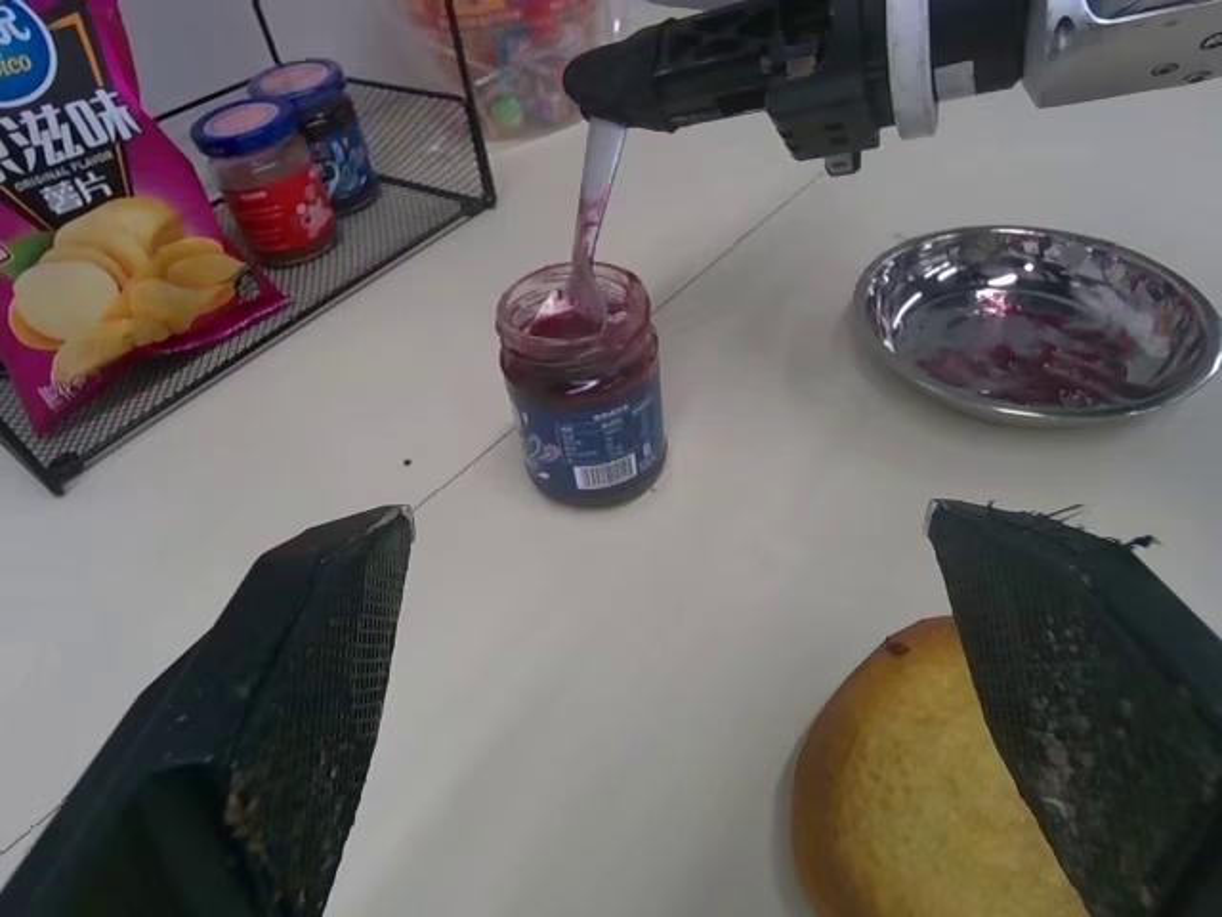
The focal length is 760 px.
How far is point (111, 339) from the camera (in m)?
0.356
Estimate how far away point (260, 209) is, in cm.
44.3
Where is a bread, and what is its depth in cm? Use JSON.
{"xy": [913, 826], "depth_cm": 18.8}
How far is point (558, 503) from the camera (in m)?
0.308
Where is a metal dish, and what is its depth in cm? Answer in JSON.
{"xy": [1020, 325], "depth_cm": 34.1}
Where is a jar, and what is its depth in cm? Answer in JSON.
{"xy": [583, 381], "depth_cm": 25.8}
